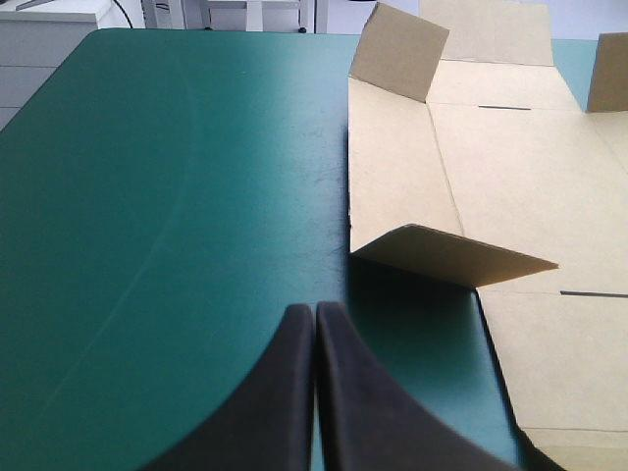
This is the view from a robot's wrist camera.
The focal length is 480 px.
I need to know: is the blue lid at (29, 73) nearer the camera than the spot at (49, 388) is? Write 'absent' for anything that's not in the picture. absent
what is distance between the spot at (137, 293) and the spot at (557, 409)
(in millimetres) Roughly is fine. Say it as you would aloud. Two hundred seventy-four millimetres
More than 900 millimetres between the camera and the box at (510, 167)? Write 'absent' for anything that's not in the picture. No
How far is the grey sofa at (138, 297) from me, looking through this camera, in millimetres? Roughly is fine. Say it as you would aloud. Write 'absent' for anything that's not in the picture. absent
